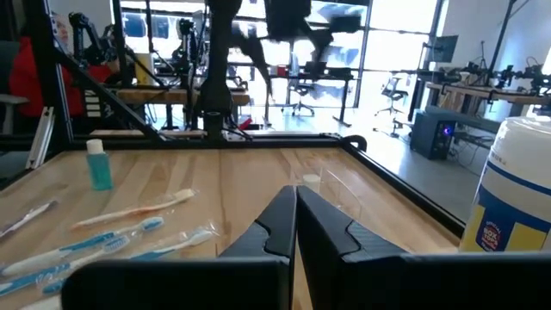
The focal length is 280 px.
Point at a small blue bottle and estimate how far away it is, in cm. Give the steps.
Position in the image: (96, 158)
Endpoints: (94, 140), (102, 190)
Apparent span = sqrt((102 - 94)**2 + (190 - 140)**2) = 51 px
Real span ~ 9.1 cm
Distance = focal length * real span / apparent span = 280 * 9.1 / 51 = 50.0 cm
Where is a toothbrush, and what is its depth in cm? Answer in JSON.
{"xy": [151, 223], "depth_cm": 39.9}
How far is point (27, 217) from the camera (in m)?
0.395
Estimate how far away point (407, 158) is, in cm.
316.7
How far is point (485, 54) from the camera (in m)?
3.639
